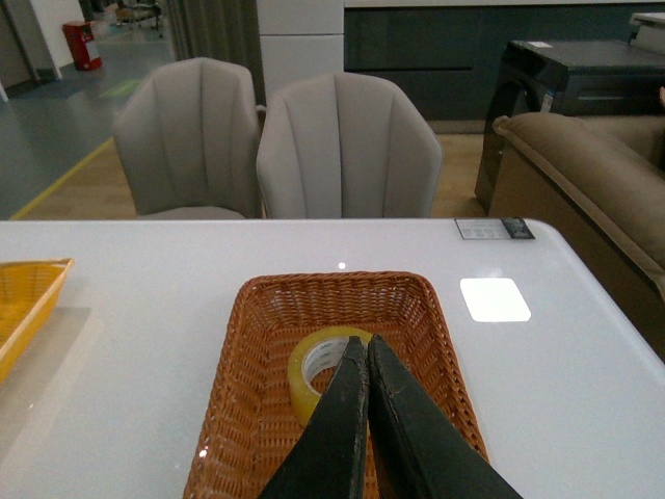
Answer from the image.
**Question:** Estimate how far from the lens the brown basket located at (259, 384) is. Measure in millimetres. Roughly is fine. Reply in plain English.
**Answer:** Approximately 458mm.

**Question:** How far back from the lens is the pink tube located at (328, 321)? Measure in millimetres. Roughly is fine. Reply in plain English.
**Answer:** The camera can't see the pink tube from here.

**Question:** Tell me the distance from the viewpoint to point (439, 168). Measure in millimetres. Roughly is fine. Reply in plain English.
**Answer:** Estimated at 1015mm.

